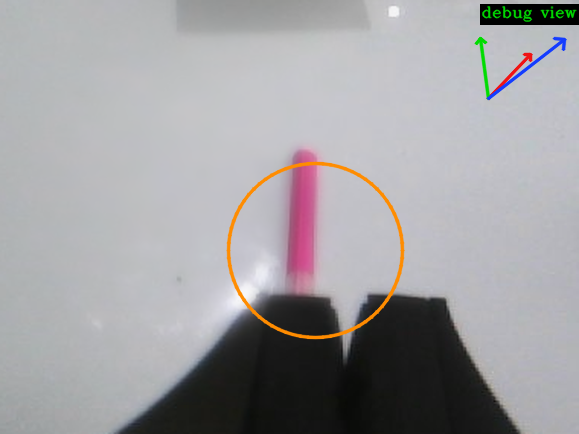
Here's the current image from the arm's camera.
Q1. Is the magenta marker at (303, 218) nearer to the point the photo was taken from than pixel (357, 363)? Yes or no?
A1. No

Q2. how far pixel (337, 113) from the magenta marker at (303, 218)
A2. About 10 centimetres

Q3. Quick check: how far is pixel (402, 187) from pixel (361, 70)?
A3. About 11 centimetres

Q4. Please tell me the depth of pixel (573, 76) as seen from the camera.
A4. About 53 centimetres

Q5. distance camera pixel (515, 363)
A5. About 39 centimetres

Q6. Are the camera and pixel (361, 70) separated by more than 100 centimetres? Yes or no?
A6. No

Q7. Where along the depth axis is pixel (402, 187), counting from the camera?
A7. About 47 centimetres

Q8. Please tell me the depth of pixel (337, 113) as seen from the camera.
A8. About 51 centimetres

